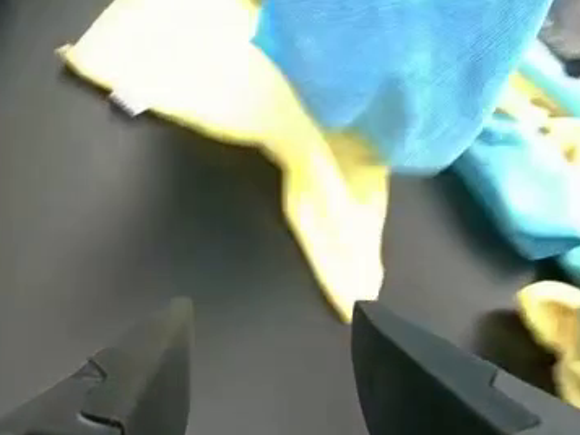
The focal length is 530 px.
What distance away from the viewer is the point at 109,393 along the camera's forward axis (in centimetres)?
6.2

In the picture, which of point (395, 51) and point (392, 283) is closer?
point (395, 51)

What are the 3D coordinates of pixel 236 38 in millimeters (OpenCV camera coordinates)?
(-43, -140, 412)

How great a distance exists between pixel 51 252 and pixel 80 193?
0.137 feet

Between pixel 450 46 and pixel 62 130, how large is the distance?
0.221m

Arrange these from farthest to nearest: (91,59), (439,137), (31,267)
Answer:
(91,59) > (439,137) > (31,267)

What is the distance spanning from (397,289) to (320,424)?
0.377ft

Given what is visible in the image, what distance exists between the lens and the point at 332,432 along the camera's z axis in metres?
0.283

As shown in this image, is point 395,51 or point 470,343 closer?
point 395,51

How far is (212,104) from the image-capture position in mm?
370

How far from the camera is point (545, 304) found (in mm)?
381

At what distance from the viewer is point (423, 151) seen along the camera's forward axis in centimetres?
30.5

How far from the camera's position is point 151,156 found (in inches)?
12.89

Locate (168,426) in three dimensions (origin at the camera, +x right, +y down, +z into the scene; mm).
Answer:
(-19, 32, 79)

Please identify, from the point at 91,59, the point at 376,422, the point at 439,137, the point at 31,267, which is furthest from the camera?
the point at 91,59

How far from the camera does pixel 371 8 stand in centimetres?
26.3

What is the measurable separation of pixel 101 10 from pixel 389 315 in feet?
1.200

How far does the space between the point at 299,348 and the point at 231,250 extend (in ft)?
0.229

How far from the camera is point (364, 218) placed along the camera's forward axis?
0.374 metres

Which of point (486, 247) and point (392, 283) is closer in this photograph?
point (392, 283)

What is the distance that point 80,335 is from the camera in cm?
24.7

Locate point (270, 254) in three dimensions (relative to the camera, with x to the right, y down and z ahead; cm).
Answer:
(-1.3, 2.3, 32.9)

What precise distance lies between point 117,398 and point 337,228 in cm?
29.5
